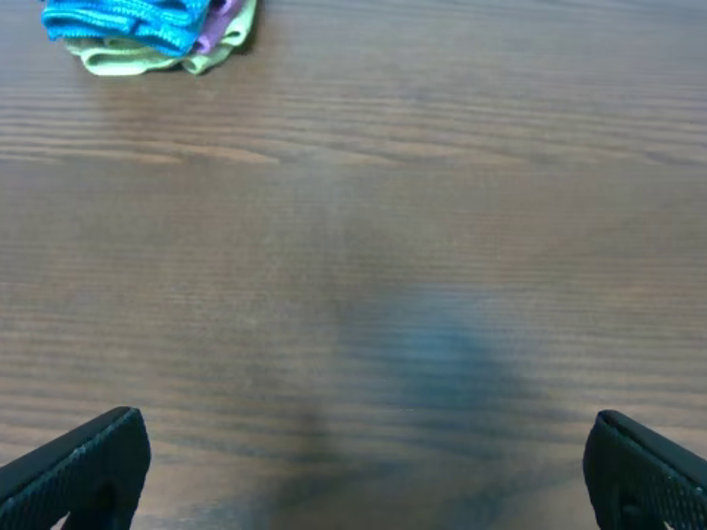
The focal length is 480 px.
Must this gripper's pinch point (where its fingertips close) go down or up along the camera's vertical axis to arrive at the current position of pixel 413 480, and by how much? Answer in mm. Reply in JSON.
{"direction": "down", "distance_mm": 54}

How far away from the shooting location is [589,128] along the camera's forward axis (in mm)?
330

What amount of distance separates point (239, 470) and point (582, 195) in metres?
0.246

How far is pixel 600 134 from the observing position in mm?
325

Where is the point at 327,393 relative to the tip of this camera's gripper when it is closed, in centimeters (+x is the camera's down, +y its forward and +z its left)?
(2.4, 12.1, 1.2)

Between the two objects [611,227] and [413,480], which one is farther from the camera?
[611,227]

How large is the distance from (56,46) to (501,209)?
0.376 meters

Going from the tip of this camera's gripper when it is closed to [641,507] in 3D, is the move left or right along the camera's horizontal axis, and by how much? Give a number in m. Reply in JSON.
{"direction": "right", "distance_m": 0.048}

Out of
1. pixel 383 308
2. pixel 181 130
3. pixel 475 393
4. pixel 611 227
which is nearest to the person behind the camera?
pixel 475 393

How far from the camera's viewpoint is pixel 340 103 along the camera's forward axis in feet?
1.131

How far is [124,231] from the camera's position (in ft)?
0.894

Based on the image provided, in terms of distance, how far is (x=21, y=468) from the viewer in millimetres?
68

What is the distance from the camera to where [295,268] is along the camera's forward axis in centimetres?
25.7

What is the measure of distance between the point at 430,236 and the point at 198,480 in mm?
168

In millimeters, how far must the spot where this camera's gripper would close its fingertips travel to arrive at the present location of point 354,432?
117

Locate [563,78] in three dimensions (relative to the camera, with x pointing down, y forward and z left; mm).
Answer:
(-144, 366, -163)

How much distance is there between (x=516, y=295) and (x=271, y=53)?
0.275 metres

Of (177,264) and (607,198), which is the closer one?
(177,264)

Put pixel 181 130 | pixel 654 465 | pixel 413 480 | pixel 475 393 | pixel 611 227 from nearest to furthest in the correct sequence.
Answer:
1. pixel 654 465
2. pixel 413 480
3. pixel 475 393
4. pixel 611 227
5. pixel 181 130

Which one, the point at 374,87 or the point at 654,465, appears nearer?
the point at 654,465

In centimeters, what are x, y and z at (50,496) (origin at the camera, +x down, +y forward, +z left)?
(3.4, 7.0, 4.4)

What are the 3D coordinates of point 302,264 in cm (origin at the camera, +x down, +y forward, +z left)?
(0.0, 25.9, 2.7)

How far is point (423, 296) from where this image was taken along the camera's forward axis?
24.7cm

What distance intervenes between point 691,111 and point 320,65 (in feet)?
0.914

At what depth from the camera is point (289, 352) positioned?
0.748 ft

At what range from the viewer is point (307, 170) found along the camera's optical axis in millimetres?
303

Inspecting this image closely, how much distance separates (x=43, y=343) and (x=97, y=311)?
1.08 inches
